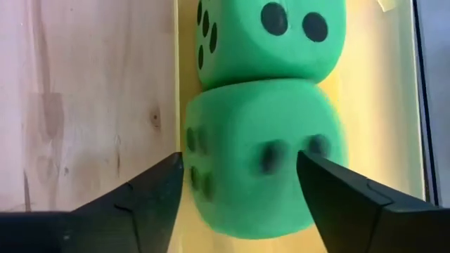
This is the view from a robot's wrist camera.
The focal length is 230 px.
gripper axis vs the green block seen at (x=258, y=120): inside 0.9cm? no
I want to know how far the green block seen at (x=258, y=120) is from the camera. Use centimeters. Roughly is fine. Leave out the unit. 10
